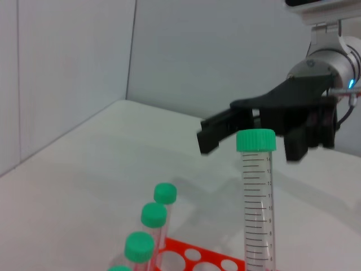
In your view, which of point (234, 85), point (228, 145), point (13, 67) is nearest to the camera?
point (13, 67)

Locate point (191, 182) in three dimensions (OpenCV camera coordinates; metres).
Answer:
(0.024, 0.074, 0.553)

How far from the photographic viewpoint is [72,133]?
0.633 meters

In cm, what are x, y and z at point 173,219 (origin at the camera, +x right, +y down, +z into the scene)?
(-0.4, 11.2, 46.2)

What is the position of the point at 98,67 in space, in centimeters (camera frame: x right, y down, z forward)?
(-15.5, -13.7, 68.4)

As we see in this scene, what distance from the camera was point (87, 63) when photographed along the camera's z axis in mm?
637

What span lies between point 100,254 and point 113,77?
0.467 m

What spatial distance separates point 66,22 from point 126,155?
234 millimetres

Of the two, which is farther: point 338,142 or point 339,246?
point 338,142

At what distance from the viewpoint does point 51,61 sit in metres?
0.531

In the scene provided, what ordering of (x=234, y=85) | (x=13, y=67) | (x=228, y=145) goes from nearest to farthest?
(x=13, y=67) < (x=228, y=145) < (x=234, y=85)

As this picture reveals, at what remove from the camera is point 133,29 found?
796mm

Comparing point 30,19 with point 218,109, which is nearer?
point 30,19

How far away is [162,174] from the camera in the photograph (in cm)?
55.9

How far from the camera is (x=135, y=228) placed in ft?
1.423

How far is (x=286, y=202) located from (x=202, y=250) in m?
0.256

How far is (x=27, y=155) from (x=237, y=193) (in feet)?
1.091

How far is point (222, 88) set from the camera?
2.637 ft

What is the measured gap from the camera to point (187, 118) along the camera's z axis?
2.636ft

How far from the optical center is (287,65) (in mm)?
754

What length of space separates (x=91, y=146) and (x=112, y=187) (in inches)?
4.98

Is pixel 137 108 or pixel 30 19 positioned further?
pixel 137 108

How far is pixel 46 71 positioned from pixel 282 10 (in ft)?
1.590
